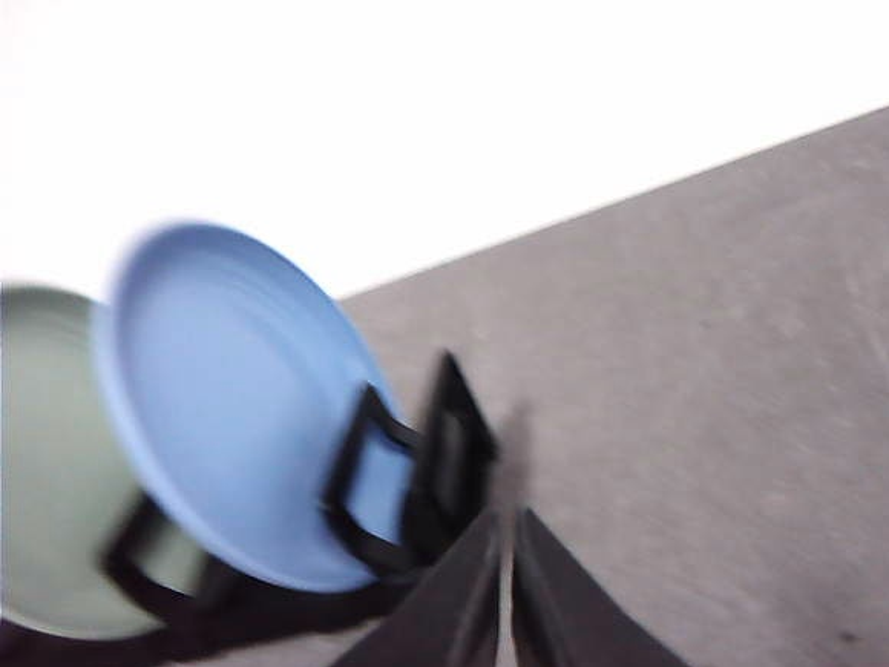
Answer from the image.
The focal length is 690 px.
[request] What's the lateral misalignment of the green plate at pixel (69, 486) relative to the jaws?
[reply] Roughly 238 millimeters left for the green plate at pixel (69, 486).
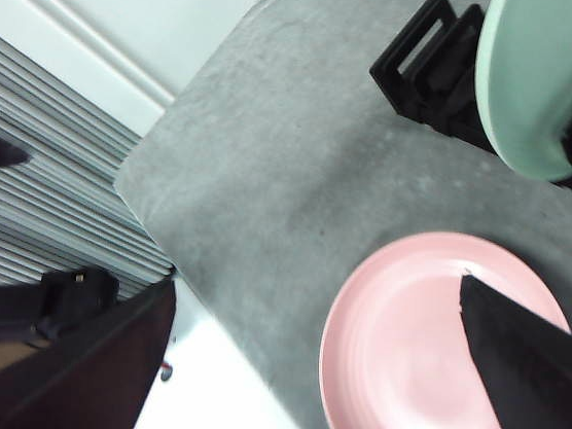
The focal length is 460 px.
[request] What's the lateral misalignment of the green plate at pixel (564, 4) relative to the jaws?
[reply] Roughly 176 millimeters right for the green plate at pixel (564, 4).
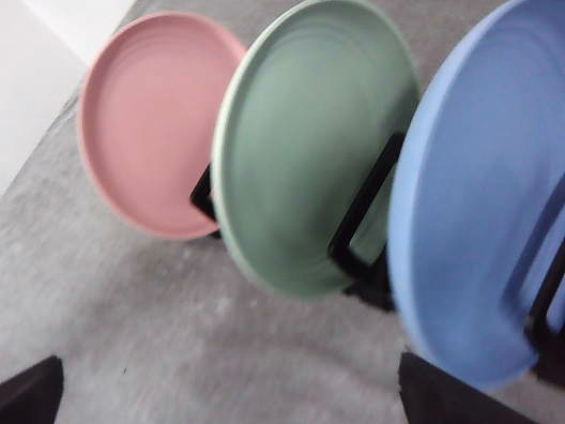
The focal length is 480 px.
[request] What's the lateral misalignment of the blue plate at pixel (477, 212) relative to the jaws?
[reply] Roughly 137 millimeters right for the blue plate at pixel (477, 212).
